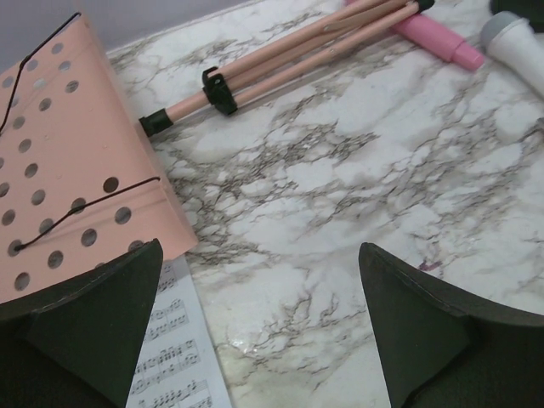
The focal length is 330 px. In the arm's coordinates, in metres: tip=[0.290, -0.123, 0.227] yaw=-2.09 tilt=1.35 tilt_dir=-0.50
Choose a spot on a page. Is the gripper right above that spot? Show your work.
Page: at (178, 373)
Going straight down, the gripper lands at: (289, 323)
Error right in the picture ~ -0.111 m
Error up in the picture ~ -0.046 m
Picture right, in the arm's axes = (cos(yaw), sin(yaw)) = (cos(-2.09), sin(-2.09)) = (-0.496, -0.868)
Picture up, in the arm's axes = (-sin(yaw), cos(yaw)) = (0.868, -0.496)
Move = error right * picture right + error up * picture up = -0.111 * (-0.496, -0.868) + (-0.046) * (0.868, -0.496) = (0.015, 0.119) m
Target = tip + move = (0.290, -0.123) + (0.015, 0.119) = (0.305, -0.004) m
Distance to move = sqrt(0.015**2 + 0.119**2) = 0.120 m
Lined up (within 0.02 m)? 0.120 >= 0.02, so no
